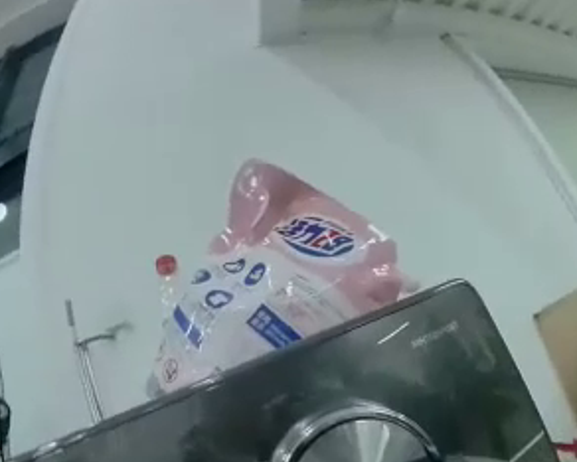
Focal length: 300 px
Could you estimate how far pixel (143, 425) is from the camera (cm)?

about 9.7 cm

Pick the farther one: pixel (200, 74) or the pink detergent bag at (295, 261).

pixel (200, 74)

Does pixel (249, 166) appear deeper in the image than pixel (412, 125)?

no

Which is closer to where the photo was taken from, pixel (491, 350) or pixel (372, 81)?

pixel (491, 350)

